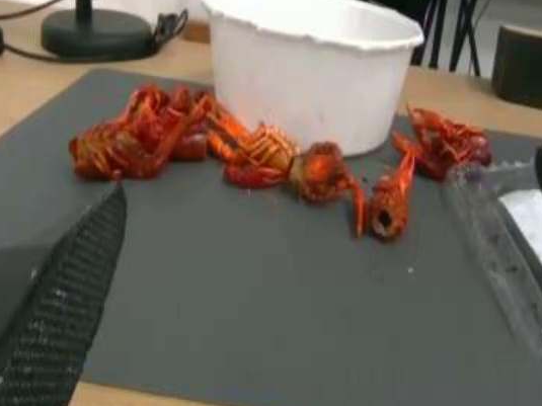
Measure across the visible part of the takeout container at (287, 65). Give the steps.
True size ≈ 18.2 cm
Edges: (212, 52), (401, 86)
Size in pixels = √((401 - 212)² + (86 - 52)²) = 192 px
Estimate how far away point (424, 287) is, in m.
0.320
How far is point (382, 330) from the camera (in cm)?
28.2
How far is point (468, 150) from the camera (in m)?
0.457
